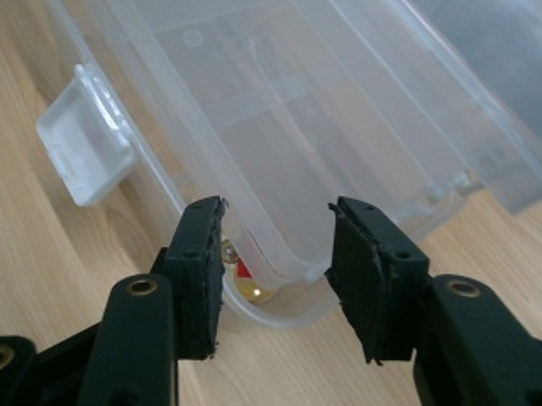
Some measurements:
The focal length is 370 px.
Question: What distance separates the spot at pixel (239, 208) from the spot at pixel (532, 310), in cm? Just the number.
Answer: 32.1

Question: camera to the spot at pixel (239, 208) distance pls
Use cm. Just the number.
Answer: 18.7

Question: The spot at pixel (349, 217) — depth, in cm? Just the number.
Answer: 10.1

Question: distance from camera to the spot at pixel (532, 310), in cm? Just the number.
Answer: 35.4

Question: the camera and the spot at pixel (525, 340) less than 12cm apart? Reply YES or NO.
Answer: YES

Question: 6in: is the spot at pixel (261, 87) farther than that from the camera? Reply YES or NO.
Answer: YES

